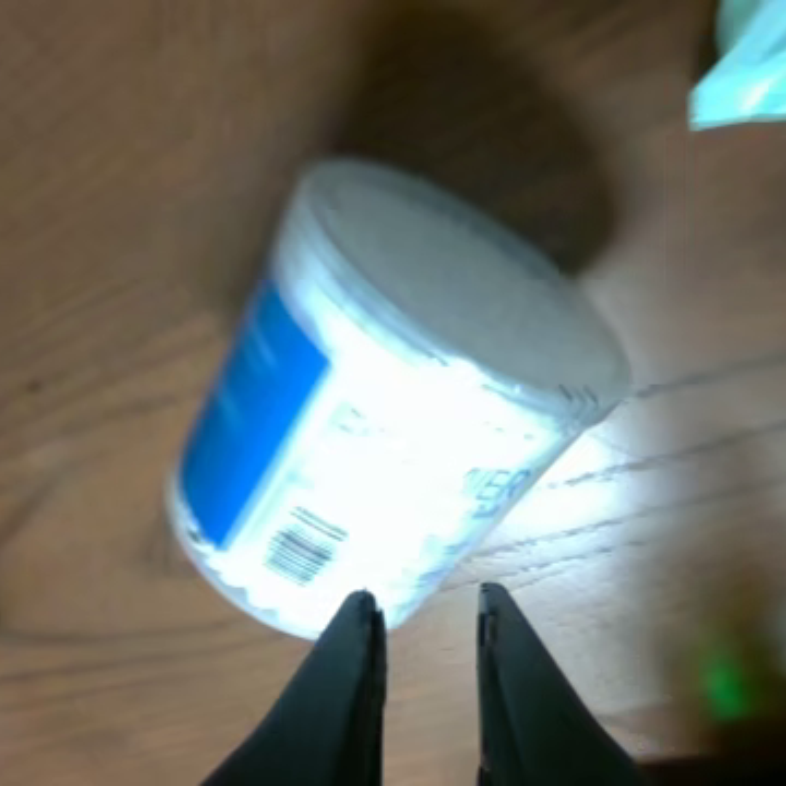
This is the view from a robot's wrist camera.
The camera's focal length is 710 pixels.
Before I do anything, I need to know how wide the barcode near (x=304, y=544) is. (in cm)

1.2 centimetres.

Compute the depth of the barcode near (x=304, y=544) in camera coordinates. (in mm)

144 millimetres.

